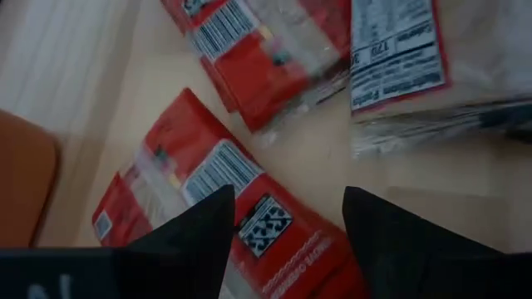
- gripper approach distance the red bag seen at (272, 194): 0.4 inches
